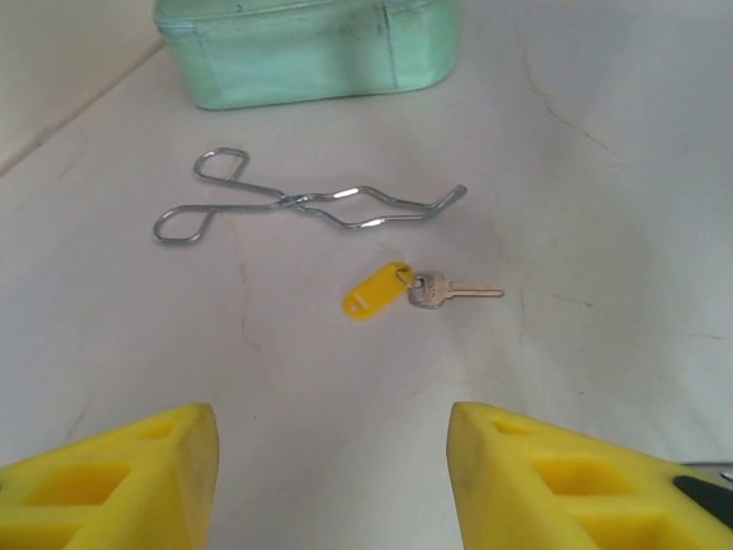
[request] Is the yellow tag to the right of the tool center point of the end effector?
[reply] Yes.
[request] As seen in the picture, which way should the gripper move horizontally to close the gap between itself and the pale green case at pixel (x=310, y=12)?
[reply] left
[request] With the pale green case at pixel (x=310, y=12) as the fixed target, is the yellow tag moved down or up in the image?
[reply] up
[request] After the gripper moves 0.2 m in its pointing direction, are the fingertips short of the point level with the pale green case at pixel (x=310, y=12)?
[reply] Yes.
